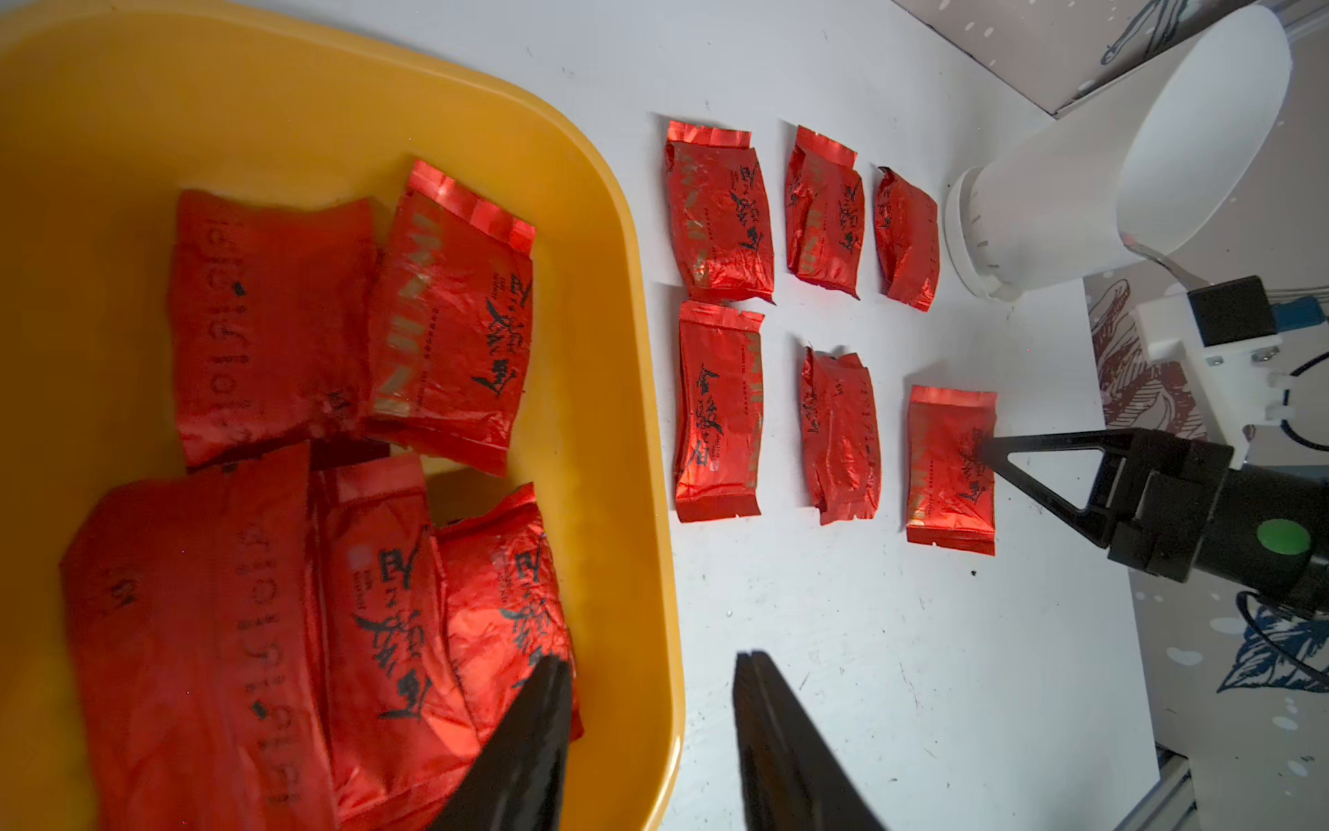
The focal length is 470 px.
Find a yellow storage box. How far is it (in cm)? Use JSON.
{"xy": [633, 344], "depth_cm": 16.8}
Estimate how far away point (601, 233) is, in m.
0.176
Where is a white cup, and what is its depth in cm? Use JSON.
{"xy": [1080, 180], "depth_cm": 32.4}
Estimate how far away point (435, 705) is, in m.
0.143
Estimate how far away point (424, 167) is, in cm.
16.7
